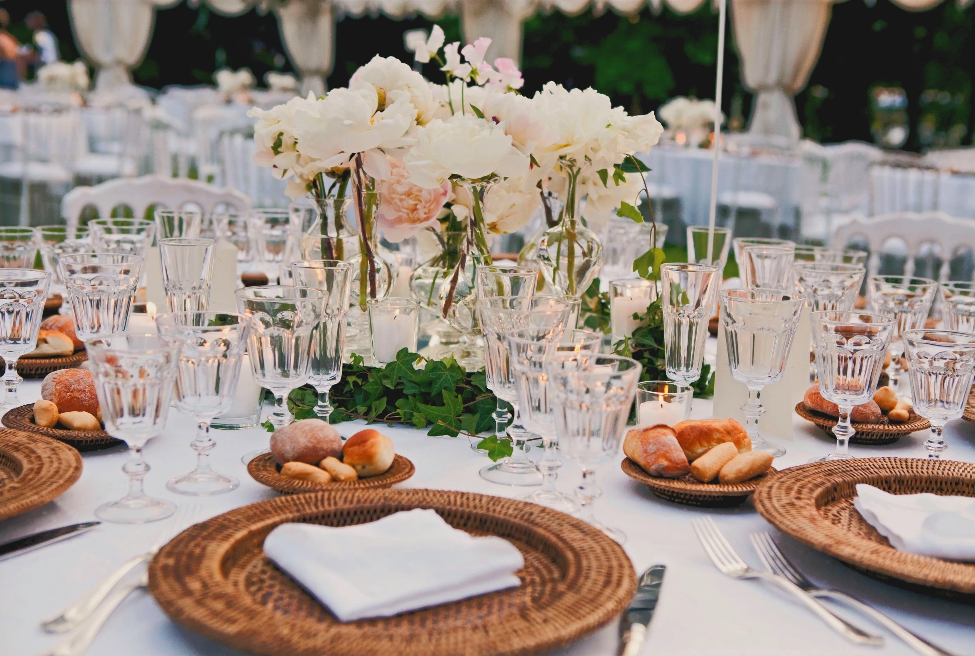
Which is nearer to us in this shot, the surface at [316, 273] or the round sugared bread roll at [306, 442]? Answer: The round sugared bread roll at [306, 442].
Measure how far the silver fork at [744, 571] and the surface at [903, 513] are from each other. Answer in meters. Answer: Close to 0.15 m.
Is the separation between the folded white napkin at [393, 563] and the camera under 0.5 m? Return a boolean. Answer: False
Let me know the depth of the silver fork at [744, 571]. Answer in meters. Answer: Close to 1.12 m.
